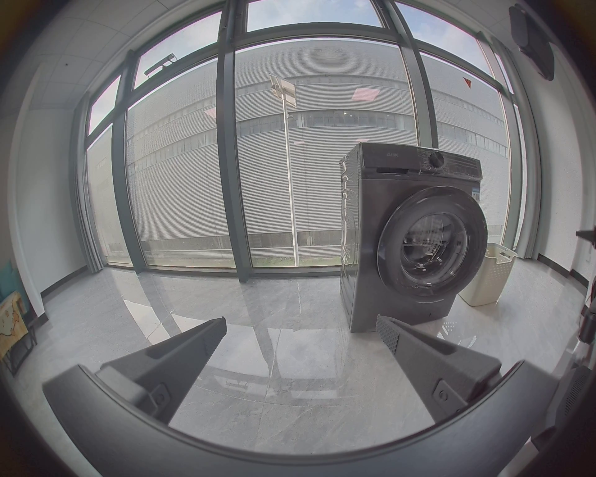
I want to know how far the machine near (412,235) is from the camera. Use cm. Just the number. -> 55.6
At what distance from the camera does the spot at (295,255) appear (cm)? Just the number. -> 129.1
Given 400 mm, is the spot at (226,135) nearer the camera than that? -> No.
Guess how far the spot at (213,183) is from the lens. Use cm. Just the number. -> 114.1
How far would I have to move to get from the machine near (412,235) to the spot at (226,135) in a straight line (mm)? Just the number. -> 1219
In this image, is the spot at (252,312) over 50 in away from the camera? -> No.
